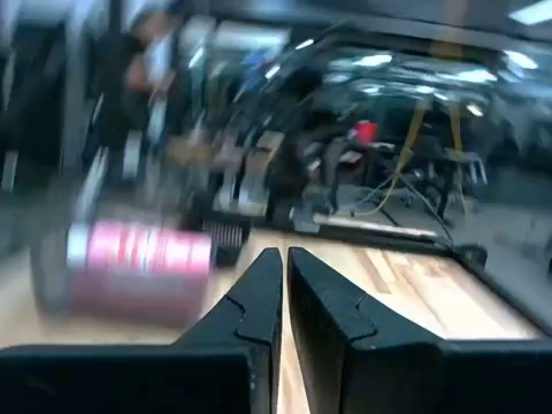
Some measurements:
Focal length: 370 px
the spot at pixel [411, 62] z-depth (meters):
3.90
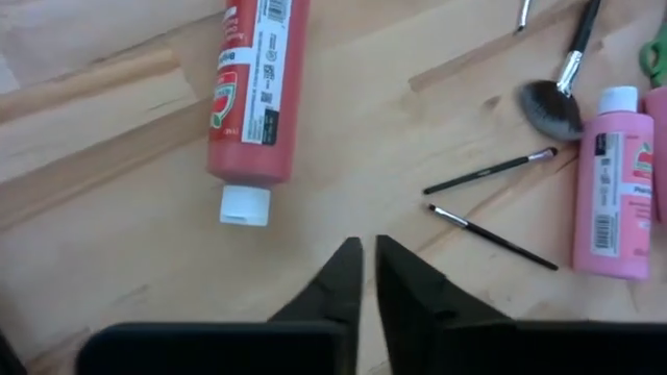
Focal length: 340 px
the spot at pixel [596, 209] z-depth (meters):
0.28
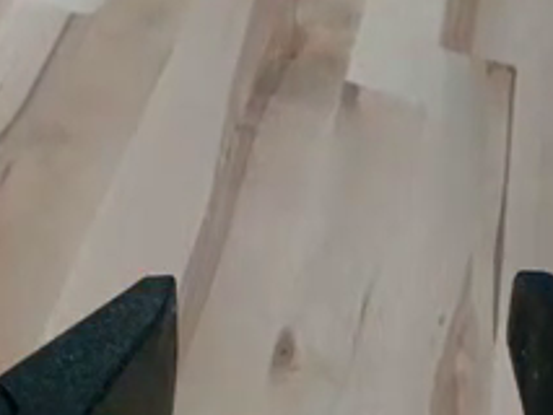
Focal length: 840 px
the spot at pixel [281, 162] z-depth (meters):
0.39
